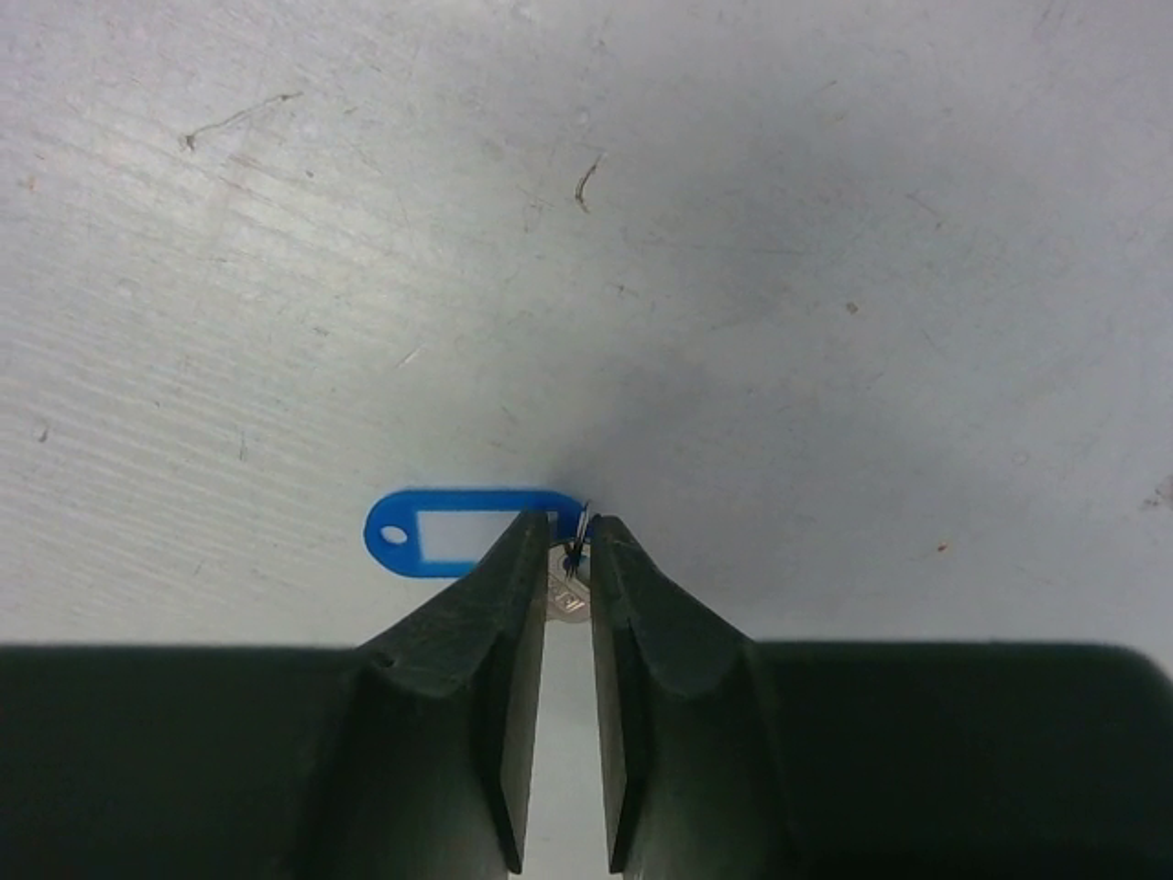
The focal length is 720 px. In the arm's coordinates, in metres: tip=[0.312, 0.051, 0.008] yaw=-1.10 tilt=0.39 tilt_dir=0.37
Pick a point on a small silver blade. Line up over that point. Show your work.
Small silver blade: pixel (567, 591)
Spot straight below the gripper: (568, 513)
Gap right in the image ≈ 0.000 m
Gap up in the image ≈ -0.019 m
Image right, in the arm's axes = (cos(yaw), sin(yaw)) = (cos(-1.10), sin(-1.10)) = (0.454, -0.891)
Image up, in the arm's axes = (-sin(yaw), cos(yaw)) = (0.891, 0.454)
Move = gap right · image right + gap up · image up = 0.000 · (0.454, -0.891) + (-0.019) · (0.891, 0.454) = (-0.017, -0.009) m
Target = tip + move = (0.312, 0.051) + (-0.017, -0.009) = (0.295, 0.042) m
Length of the move = √((-0.017)² + (-0.009)²) = 0.019 m
Lined up already (within 0.02 m)? 0.019 < 0.02, so yes
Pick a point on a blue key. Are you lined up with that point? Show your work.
Blue key: pixel (459, 532)
Spot straight below the gripper: (568, 513)
Gap right in the image ≈ -0.024 m
Gap up in the image ≈ -0.005 m
Image right, in the arm's axes = (cos(yaw), sin(yaw)) = (cos(-1.10), sin(-1.10)) = (0.454, -0.891)
Image up, in the arm's axes = (-sin(yaw), cos(yaw)) = (0.891, 0.454)
Move = gap right · image right + gap up · image up = -0.024 · (0.454, -0.891) + (-0.005) · (0.891, 0.454) = (-0.015, 0.019) m
Target = tip + move = (0.312, 0.051) + (-0.015, 0.019) = (0.297, 0.070) m
Length of the move = √((-0.015)² + 0.019²) = 0.024 m
Lined up (within 0.02 m)? 0.024 ≥ 0.02, so no
